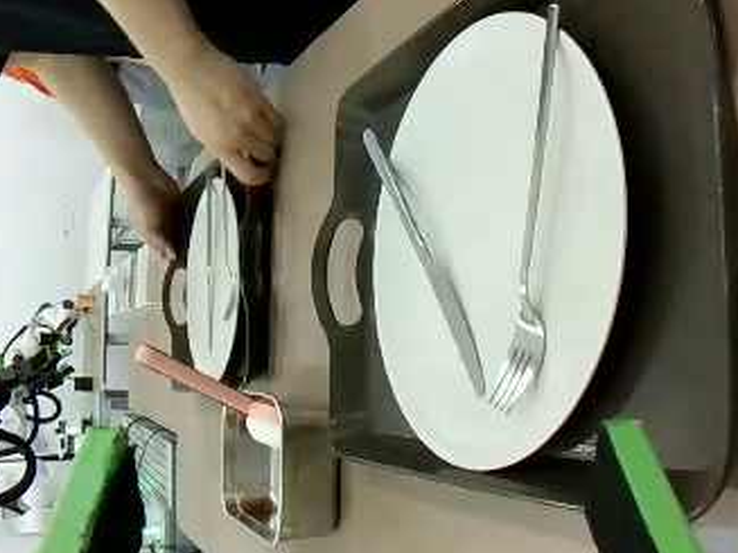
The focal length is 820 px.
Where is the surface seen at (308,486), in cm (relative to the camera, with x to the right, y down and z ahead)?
(-5.0, 17.2, 65.2)

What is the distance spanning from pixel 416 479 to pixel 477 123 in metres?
0.248

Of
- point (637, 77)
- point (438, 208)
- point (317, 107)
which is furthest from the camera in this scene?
point (317, 107)

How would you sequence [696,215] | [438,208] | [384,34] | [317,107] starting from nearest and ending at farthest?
1. [696,215]
2. [438,208]
3. [384,34]
4. [317,107]

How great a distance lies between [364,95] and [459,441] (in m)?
0.292

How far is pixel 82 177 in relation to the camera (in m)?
4.705

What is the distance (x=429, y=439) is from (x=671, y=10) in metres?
0.286

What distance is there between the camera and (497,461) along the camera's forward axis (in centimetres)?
42.7

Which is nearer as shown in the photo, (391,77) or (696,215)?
(696,215)

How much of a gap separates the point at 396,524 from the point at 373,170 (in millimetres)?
269

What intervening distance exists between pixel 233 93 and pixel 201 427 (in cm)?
53.9

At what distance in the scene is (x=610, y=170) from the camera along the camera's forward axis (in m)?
0.363

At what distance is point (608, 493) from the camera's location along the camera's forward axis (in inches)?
4.88

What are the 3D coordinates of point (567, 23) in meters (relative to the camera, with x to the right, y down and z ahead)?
(0.110, -0.140, 0.431)

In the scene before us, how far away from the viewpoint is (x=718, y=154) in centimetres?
30.8

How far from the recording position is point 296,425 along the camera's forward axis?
65.4cm

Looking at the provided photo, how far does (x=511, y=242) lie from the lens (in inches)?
17.81

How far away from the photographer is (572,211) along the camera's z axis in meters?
0.396

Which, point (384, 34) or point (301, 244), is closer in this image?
point (384, 34)

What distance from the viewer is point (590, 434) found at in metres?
0.395

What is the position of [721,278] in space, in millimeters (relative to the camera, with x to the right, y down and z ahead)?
(138, 2, 301)

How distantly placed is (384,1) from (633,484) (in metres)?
0.612

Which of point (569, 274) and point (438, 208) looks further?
point (438, 208)
